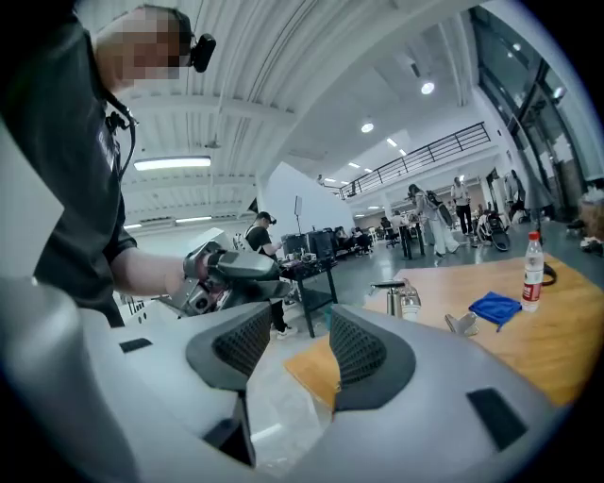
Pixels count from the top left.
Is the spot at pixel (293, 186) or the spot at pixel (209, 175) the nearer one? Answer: spot at pixel (209, 175)
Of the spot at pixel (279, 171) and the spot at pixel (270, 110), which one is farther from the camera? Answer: spot at pixel (279, 171)
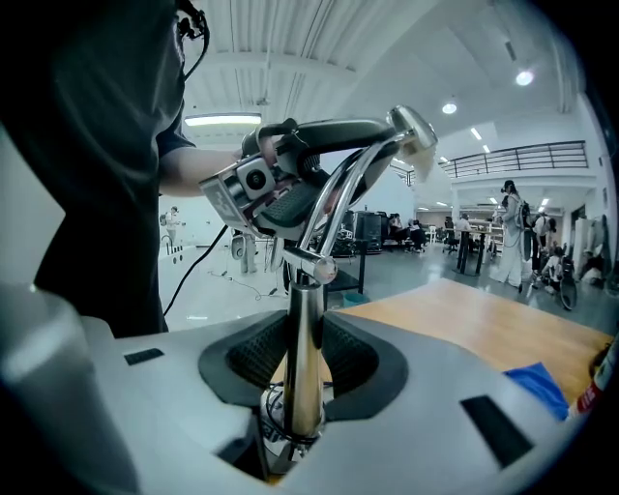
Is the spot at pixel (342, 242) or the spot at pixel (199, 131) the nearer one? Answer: spot at pixel (342, 242)
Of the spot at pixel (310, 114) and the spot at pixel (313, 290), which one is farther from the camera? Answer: spot at pixel (310, 114)
